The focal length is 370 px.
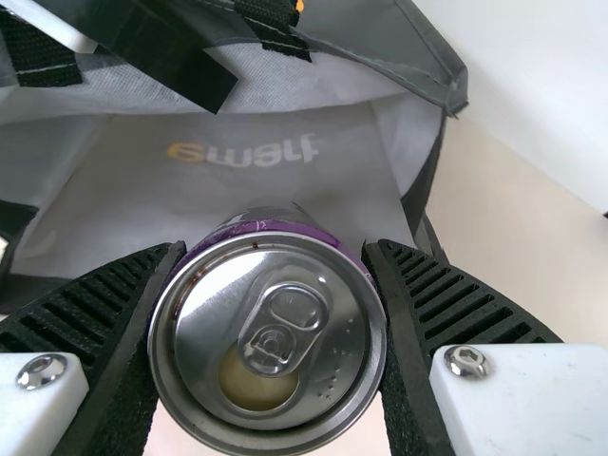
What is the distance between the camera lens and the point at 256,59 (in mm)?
202

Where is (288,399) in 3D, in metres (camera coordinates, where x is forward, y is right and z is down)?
(0.087, -0.004, 0.040)

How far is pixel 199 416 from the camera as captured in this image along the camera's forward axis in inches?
3.42

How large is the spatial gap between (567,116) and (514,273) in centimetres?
16.2

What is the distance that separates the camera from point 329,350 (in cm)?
8.8

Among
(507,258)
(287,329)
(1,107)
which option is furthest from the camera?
(507,258)

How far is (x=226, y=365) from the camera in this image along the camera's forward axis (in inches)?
3.42

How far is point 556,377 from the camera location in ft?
0.197

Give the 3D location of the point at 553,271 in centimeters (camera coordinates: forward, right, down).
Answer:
(38.0, 25.6, 4.5)

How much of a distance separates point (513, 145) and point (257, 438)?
1.482 feet

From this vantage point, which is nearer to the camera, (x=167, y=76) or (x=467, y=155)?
(x=167, y=76)

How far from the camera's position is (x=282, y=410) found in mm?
87

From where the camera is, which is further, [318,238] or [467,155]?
[467,155]

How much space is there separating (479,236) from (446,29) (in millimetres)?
226

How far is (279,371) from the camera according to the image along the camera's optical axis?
0.084m

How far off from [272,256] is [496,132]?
0.439m

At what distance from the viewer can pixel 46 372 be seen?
2.43 inches

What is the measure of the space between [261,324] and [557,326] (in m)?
0.381

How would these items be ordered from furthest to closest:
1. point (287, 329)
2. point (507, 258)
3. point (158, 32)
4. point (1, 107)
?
1. point (507, 258)
2. point (1, 107)
3. point (158, 32)
4. point (287, 329)

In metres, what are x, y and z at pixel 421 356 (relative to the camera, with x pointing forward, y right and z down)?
(0.073, 0.023, 0.025)

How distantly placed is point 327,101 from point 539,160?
0.316 m

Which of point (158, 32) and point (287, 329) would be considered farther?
point (158, 32)

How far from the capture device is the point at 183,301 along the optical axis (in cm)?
8.7
